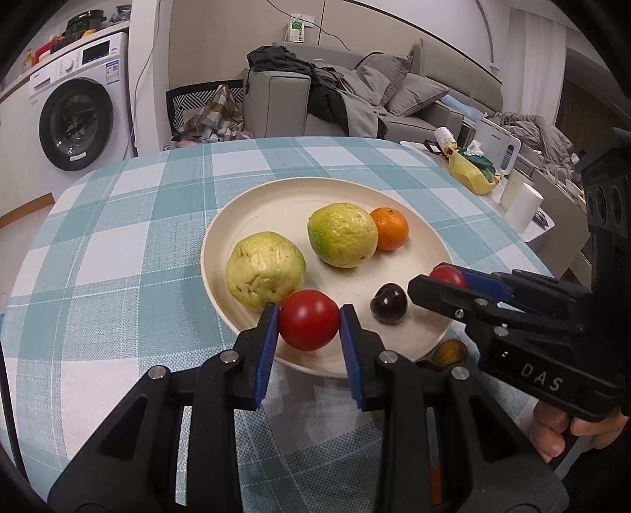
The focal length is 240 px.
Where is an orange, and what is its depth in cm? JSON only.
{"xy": [393, 229], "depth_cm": 19.1}
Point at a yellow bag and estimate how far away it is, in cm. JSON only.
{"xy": [461, 168], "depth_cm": 57.6}
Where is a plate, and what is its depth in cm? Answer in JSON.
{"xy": [281, 207], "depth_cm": 23.0}
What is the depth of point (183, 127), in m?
1.311
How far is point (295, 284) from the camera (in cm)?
13.4
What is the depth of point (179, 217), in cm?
21.6
